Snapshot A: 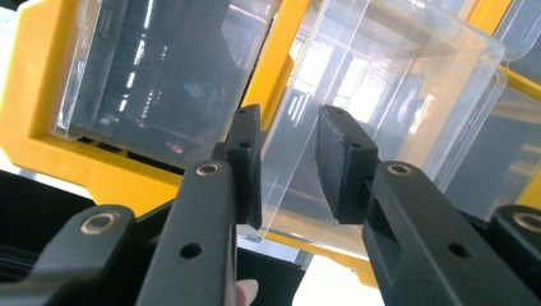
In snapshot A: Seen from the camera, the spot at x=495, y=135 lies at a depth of 16.3 centimetres.
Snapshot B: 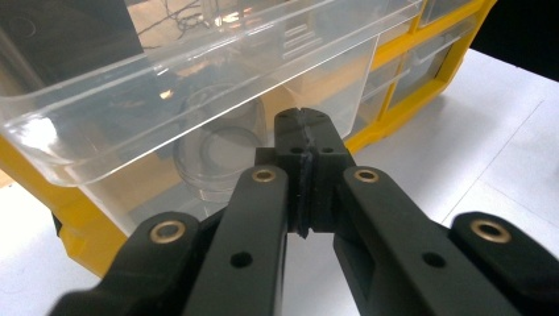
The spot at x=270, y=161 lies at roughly 10.1 centimetres from the camera.
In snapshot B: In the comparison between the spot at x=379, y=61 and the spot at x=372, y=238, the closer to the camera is the spot at x=372, y=238.
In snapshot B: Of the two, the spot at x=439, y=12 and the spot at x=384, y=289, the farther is the spot at x=439, y=12.
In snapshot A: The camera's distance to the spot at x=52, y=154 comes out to 12.5 centimetres.
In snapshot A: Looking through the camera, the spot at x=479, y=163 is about 16.6 centimetres away.
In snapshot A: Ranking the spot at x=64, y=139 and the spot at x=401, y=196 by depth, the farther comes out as the spot at x=64, y=139.
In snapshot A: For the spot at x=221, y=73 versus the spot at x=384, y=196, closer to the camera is the spot at x=384, y=196.
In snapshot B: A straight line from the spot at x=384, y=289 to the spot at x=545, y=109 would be 43.9 centimetres long.
